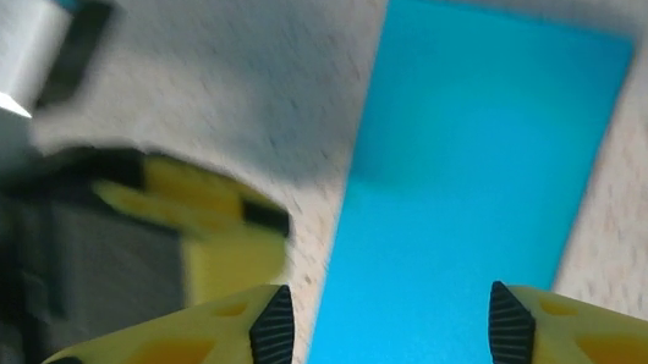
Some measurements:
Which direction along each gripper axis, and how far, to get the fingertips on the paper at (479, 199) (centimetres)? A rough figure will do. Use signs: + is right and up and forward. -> +4, -3, +9
